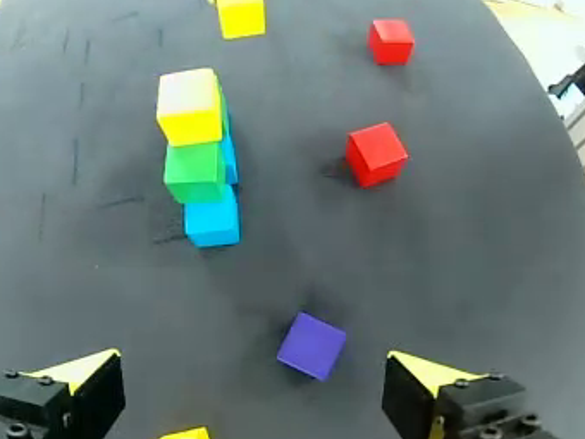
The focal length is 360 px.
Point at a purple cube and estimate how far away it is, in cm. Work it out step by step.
Location: (310, 350)
Endpoints: (300, 371), (323, 322)
Apparent size = √((323 - 300)² + (371 - 322)²) = 54 px
Physical size ≈ 3.0 cm
Distance = focal length × physical size / apparent size = 360 × 3.0 / 54 = 20.0 cm
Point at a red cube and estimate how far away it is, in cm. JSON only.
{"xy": [391, 35], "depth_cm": 25.9}
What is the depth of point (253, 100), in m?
0.283
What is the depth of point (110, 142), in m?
0.283
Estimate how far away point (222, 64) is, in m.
0.300
